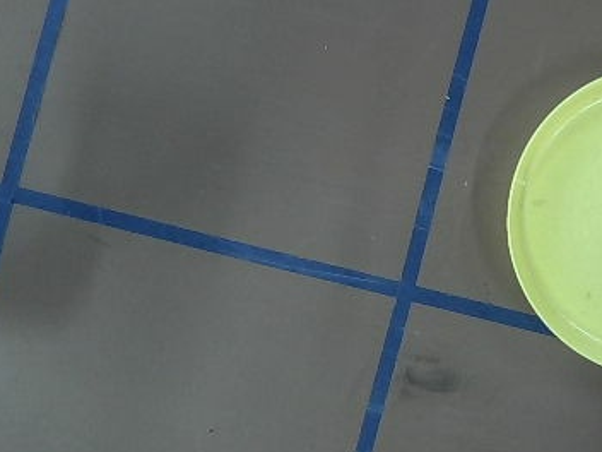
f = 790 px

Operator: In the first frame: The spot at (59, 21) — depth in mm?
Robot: 477
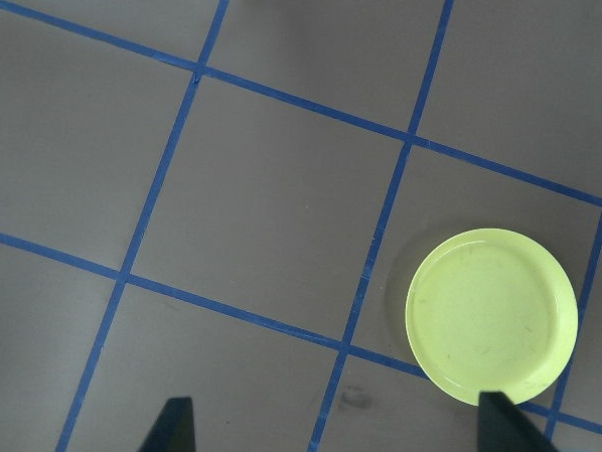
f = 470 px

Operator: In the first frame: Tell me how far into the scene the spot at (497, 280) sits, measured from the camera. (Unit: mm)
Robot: 472
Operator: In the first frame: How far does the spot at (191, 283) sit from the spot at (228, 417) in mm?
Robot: 83
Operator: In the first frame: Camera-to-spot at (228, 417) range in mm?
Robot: 486
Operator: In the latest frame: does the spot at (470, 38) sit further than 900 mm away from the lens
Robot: Nope
